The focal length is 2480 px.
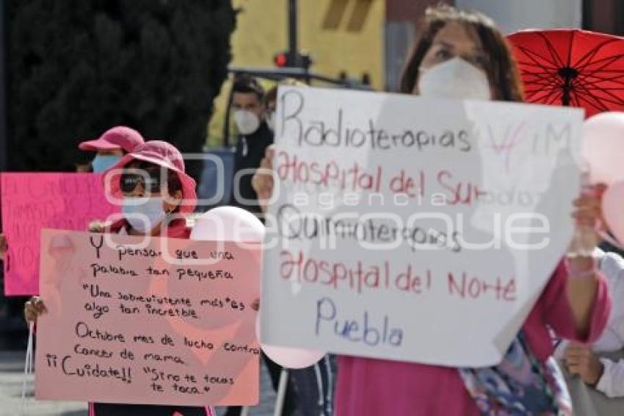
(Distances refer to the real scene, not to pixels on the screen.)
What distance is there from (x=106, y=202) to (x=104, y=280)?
2.27m

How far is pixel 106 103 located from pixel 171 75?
0.65m

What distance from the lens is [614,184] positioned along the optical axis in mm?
5404

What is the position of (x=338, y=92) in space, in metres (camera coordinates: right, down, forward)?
(0.06, -0.26, 5.59)

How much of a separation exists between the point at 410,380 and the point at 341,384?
10.3 inches

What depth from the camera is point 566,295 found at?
5344 mm

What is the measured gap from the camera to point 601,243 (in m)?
9.09

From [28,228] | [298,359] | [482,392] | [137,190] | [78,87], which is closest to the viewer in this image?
[482,392]

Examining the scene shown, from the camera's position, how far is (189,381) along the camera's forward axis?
797cm

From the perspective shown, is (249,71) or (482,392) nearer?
(482,392)

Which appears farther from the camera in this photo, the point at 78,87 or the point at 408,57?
the point at 78,87

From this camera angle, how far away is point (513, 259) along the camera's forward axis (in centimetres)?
542

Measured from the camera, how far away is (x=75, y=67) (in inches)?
689

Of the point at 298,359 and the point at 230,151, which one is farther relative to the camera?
the point at 230,151

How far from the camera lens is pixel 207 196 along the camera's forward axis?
1937 centimetres

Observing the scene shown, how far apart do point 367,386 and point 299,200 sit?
1.50 ft

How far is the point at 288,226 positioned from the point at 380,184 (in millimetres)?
235

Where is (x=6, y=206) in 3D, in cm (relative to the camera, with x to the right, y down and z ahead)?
(-128, -1, 1036)

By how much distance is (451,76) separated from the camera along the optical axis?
17.9ft

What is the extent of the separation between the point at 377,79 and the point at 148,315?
138 feet

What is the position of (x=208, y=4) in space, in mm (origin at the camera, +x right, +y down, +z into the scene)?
(-774, -1517, 18452)

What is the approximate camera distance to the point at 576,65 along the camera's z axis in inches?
301

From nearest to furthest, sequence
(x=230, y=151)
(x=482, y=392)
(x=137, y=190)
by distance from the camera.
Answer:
1. (x=482, y=392)
2. (x=137, y=190)
3. (x=230, y=151)
